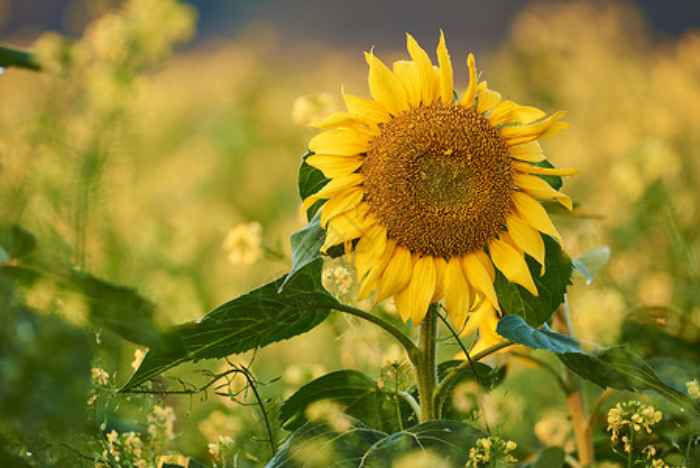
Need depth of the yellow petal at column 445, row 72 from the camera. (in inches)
Looks like 33.6 in.
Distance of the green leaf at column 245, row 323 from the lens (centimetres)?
Close to 83.1 cm.
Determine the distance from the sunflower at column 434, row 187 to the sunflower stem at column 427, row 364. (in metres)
The distance is about 0.126 m.
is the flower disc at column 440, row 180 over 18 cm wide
Nope.
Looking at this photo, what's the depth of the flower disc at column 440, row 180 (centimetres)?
Somewhere near 86.0 cm.
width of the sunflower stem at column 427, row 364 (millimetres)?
The sunflower stem at column 427, row 364: about 17 mm.
